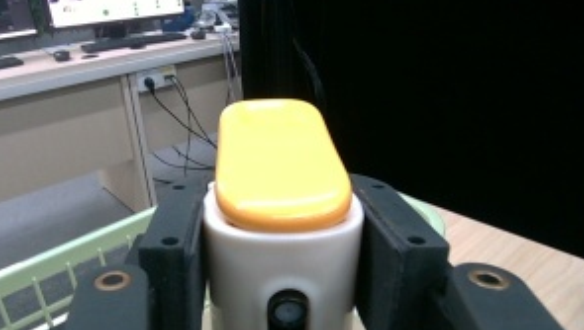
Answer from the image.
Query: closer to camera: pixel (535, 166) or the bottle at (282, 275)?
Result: the bottle at (282, 275)
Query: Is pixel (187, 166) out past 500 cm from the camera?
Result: no
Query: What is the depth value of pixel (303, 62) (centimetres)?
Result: 161.1 cm
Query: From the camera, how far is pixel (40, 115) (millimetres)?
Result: 1463 mm
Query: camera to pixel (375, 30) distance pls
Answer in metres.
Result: 1.384 m
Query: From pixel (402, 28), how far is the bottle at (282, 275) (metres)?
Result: 1.348 m
